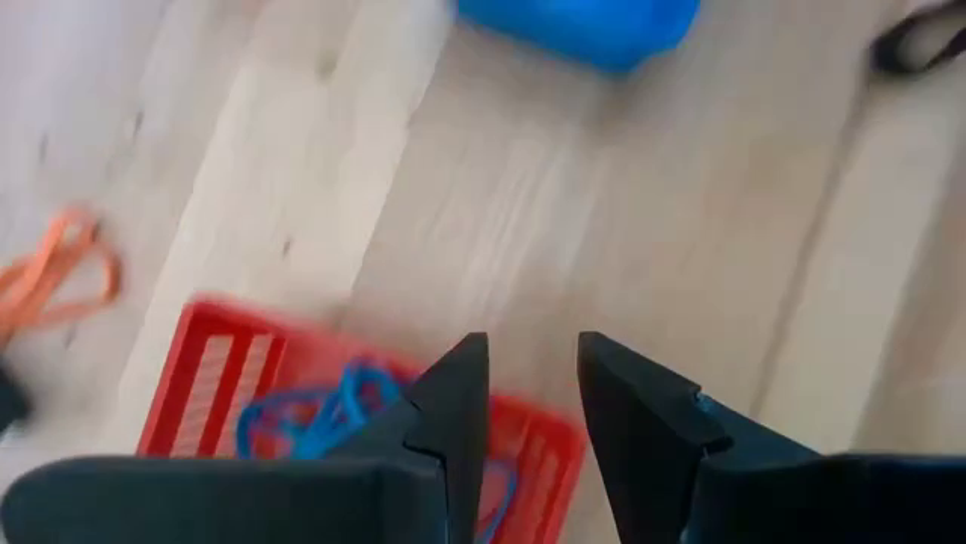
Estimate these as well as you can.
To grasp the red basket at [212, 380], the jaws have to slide left.
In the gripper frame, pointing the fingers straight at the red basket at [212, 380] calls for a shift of 122 millimeters left and 51 millimeters down.
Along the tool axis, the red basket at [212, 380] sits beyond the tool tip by 73 millimeters.
